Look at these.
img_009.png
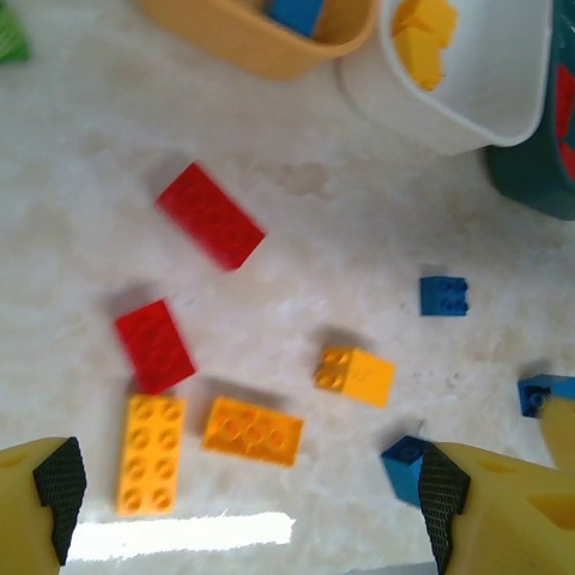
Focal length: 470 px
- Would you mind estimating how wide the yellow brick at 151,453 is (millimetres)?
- 32mm
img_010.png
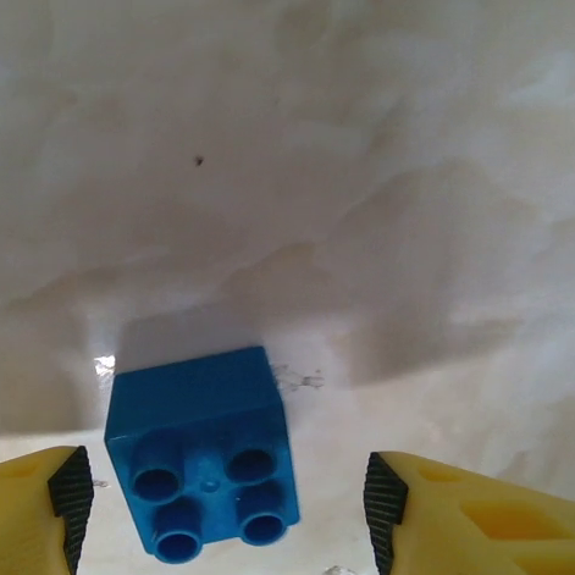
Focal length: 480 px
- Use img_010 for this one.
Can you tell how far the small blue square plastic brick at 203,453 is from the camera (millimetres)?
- 83mm
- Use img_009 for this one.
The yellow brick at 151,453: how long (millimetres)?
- 65mm
